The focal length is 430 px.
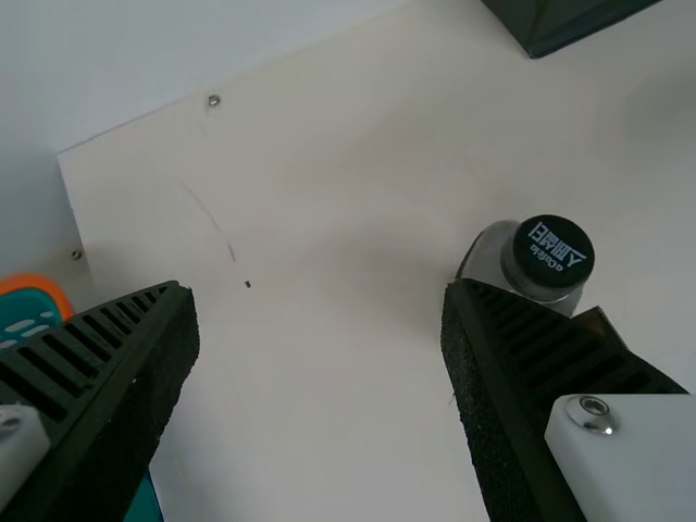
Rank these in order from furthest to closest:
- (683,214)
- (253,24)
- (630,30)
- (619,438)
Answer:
(630,30) > (253,24) > (683,214) > (619,438)

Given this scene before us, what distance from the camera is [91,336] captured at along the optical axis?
90 mm

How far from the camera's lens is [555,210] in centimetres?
38.1

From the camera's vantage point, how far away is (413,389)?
338 millimetres

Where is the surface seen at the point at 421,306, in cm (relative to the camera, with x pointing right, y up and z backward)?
(6.2, -4.4, -36.0)

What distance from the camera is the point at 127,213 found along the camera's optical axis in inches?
16.03

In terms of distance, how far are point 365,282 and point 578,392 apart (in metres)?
0.293

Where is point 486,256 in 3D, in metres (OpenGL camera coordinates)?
(0.076, -0.001, -0.232)

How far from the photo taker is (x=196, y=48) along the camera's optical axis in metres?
0.406

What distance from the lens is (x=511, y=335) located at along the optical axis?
0.314 ft

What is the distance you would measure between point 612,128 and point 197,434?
0.465 m

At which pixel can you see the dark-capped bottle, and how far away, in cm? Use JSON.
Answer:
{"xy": [552, 257], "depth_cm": 19.7}

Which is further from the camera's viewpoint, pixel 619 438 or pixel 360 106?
pixel 360 106

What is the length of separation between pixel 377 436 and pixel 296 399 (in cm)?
7.0

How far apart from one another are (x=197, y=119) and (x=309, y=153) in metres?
0.127

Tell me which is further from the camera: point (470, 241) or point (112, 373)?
point (470, 241)

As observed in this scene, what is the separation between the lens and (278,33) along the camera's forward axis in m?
0.433

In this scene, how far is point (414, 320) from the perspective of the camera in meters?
0.356
